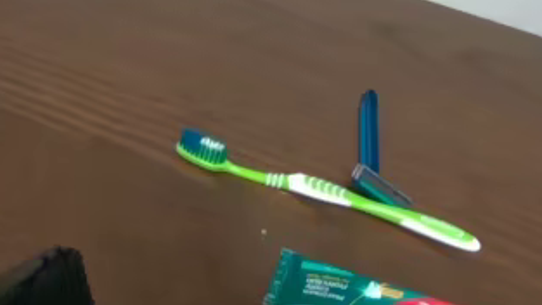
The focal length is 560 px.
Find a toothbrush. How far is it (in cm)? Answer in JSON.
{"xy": [201, 149], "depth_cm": 32.8}
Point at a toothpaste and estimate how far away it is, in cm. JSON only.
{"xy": [316, 290], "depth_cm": 26.8}
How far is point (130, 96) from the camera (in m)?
0.367
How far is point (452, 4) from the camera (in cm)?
61.3
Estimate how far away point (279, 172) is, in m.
0.343
